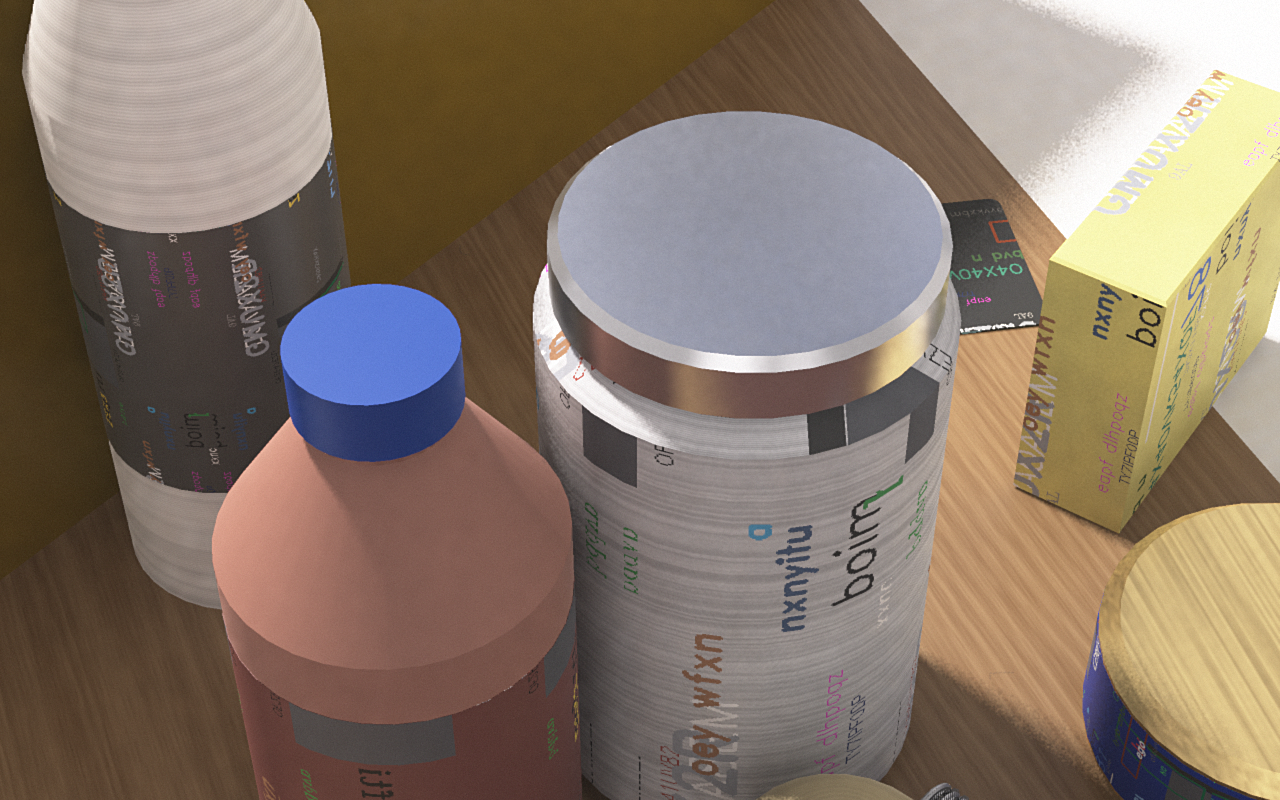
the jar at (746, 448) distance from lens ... 396 mm
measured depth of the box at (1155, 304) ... 496 mm
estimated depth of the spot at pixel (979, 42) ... 698 mm
